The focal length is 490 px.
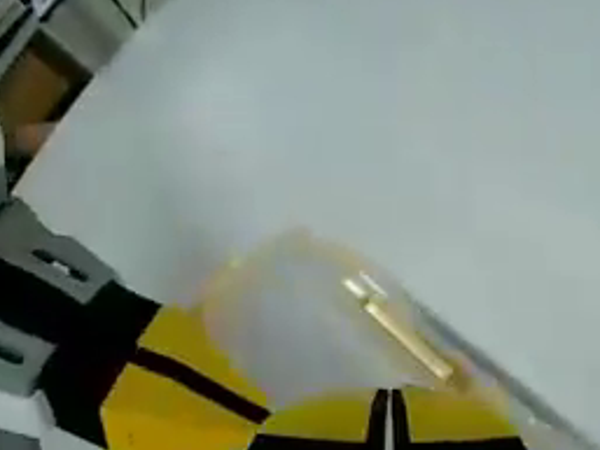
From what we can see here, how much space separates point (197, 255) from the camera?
33.5 centimetres

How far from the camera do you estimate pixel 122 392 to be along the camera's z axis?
0.438ft

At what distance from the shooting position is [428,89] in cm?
28.0

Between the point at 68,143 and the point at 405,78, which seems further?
the point at 68,143

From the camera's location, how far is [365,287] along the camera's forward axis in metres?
0.245

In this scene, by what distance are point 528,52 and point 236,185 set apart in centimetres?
21.1

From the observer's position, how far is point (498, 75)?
0.254m

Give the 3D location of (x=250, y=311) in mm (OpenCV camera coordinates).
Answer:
(-29, 50, 284)

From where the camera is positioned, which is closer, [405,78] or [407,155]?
[407,155]

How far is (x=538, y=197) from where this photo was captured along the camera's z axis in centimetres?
21.1

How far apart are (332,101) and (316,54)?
0.200 feet

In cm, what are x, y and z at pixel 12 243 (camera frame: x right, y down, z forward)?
(-10.6, 0.9, 16.1)

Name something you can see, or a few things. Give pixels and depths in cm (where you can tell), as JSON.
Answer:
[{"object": "container", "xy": [302, 304], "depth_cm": 26.4}, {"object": "yellow latch", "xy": [398, 329]}]

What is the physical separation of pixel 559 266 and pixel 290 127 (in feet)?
0.682

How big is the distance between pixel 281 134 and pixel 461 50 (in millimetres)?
135

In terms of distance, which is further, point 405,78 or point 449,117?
point 405,78

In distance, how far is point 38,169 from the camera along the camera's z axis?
0.636 meters

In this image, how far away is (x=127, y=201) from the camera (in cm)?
42.9
